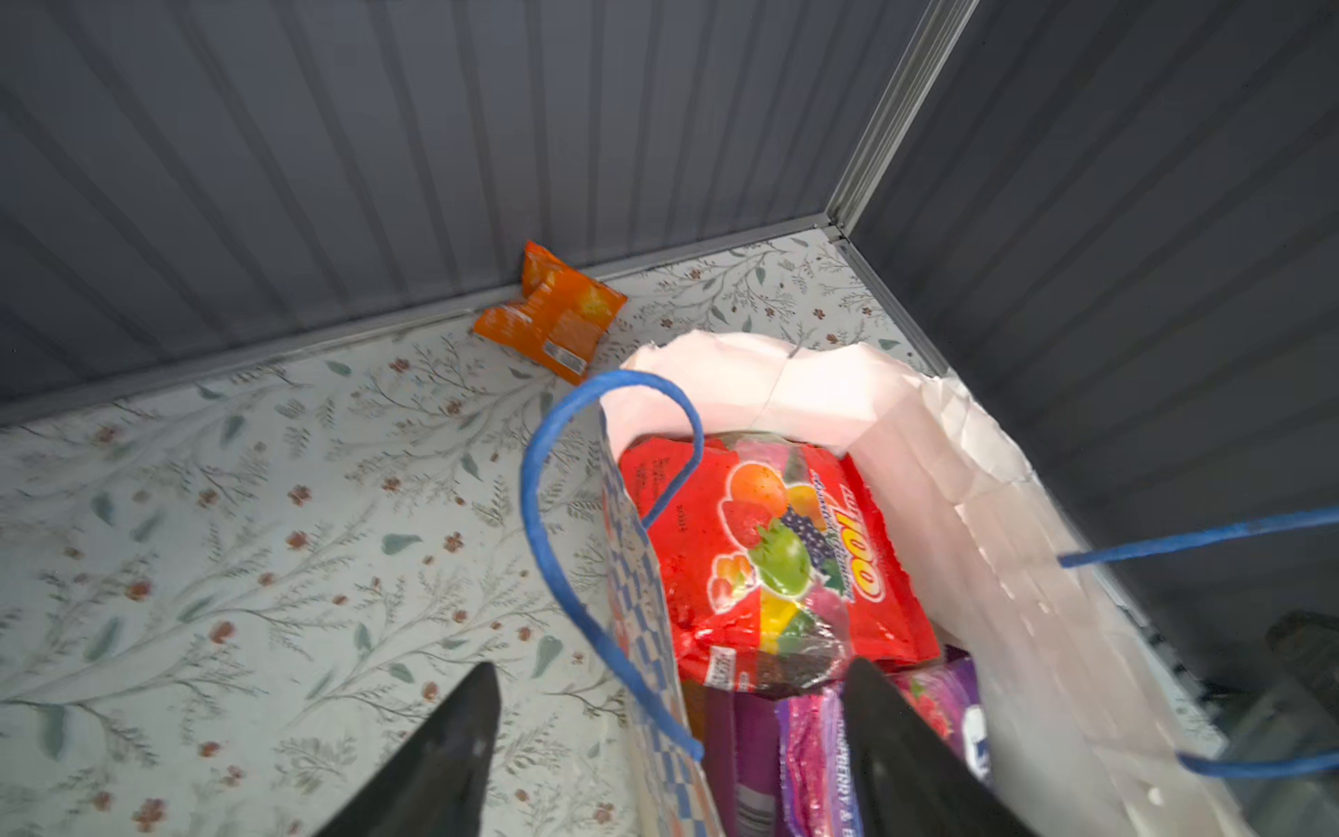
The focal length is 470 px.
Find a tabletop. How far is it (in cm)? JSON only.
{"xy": [252, 542], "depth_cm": 39.6}
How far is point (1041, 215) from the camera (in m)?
0.53
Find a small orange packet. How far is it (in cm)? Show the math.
Position in the image: (556, 319)
Opposite edges: (525, 357), (576, 270)
Apparent size = sqrt((576 - 525)^2 + (357 - 270)^2) = 101 px
True size: about 11.3 cm
Depth = focal length * true size / apparent size = 470 * 11.3 / 101 = 52.6 cm
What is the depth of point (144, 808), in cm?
31.3
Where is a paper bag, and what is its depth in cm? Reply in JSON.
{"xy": [904, 406], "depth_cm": 27.3}
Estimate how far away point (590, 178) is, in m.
0.53
